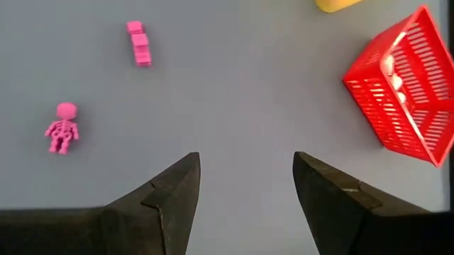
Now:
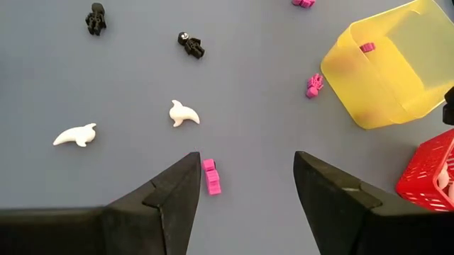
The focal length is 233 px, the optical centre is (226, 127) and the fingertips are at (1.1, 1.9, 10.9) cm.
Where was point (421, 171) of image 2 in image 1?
[370, 58]
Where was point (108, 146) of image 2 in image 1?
out of view
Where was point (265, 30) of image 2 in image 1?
out of view
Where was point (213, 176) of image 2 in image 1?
[139, 39]
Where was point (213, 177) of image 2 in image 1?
[140, 41]
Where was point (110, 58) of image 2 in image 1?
out of view
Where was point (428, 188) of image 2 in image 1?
[374, 72]
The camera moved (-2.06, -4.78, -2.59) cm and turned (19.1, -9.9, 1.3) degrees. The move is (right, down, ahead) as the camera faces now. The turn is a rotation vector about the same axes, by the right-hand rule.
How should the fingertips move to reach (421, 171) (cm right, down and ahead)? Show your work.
Same point in image 1: (370, 58)
Lens distortion: small
Without the rotation = (370, 58) rotated by (-19.1, 9.9, -1.3) degrees = (423, 130)
Parallax in y = 130 - 171 = -41 px
Pixels from centre = 130 - 127 = 3 px
Depth = (focal length · move down - pixels from centre · move ahead) / parallax = (233 · (-4.78) - 3 · (-2.59)) / (-41) = (-1113.74 - (-7.77)) / (-41) = -1105.97 / (-41) = 27.0 cm
Right of the camera ≈ 23.0 cm
Down from the camera ≈ 5.2 cm
Offset = (right, down, depth) - fingertips = (23.0, 5.2, 27.0) - (1.1, 1.9, 10.9) = (21.9, 3.3, 16.1) cm
Between the fingers? no
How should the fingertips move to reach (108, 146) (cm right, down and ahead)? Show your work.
Same point in image 1: out of view, so can't triangulate
Depth by eye ≈ 21.6 cm
Right of the camera ≈ -11.1 cm
Down from the camera ≈ 1.8 cm
Offset = (right, down, depth) - fingertips = (-11.1, 1.8, 21.6) - (1.1, 1.9, 10.9) = (-12.2, -0.1, 10.7) cm
Between the fingers? no
